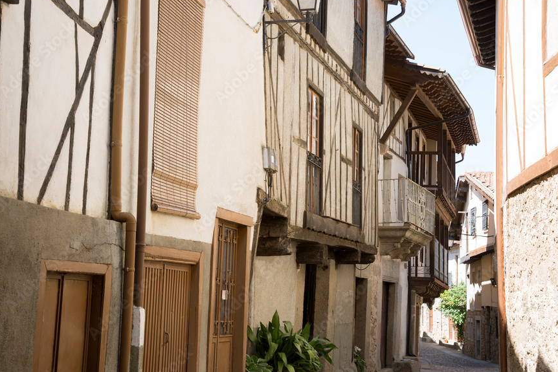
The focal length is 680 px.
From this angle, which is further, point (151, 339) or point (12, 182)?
point (151, 339)

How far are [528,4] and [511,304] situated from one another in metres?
3.42

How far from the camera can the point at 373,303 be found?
15434 millimetres

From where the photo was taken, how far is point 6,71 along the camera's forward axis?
415cm

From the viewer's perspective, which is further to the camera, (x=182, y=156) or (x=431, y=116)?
(x=431, y=116)

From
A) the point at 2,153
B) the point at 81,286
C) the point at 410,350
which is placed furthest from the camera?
the point at 410,350

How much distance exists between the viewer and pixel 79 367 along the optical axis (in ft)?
16.7

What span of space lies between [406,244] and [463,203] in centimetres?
1948

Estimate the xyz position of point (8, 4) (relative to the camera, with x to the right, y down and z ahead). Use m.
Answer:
(-1.63, -1.10, 4.16)

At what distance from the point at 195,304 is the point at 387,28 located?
10025 millimetres

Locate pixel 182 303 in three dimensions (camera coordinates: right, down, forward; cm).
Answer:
(-97, 118, 684)

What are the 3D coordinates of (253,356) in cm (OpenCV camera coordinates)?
(-34, 228, 906)

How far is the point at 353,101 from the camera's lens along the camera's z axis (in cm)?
1273

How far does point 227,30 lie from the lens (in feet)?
25.3

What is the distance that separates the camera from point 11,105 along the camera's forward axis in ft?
13.8

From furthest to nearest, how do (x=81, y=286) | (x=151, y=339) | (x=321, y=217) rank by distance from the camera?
(x=321, y=217), (x=151, y=339), (x=81, y=286)

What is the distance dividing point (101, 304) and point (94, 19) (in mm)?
2173

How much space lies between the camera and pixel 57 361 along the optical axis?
4.81 meters

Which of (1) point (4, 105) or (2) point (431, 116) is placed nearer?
(1) point (4, 105)

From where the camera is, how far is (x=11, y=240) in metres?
4.13

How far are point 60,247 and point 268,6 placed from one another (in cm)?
518

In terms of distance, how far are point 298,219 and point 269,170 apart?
1.38 metres

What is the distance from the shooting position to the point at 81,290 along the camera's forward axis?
5.14 m
